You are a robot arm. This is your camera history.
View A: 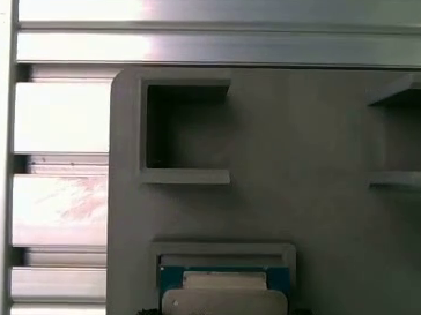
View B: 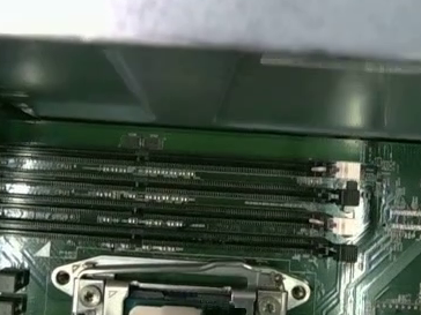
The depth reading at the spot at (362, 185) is 19 centimeters.
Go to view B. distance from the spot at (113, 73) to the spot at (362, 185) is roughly 12 centimeters
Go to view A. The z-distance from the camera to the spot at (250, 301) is 16 centimeters.
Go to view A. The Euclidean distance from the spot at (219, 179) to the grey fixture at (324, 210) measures 6 centimeters.
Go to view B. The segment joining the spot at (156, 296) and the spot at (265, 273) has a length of 4 centimeters.
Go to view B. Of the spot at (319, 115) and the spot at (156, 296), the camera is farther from the spot at (156, 296).
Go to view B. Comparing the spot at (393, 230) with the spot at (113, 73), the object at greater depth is the spot at (393, 230).
